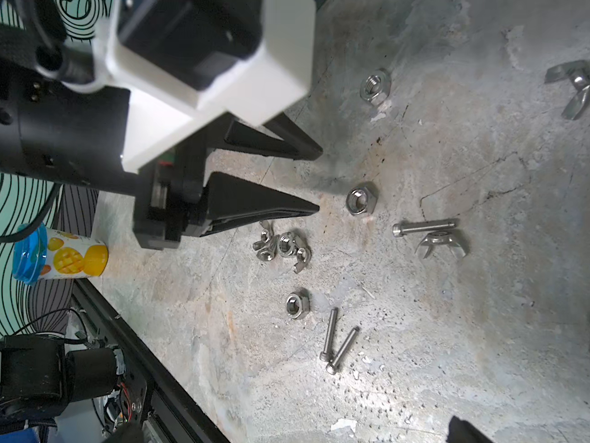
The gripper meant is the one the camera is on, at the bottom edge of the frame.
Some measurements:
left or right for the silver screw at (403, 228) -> Right
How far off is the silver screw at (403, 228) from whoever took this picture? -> 194 mm
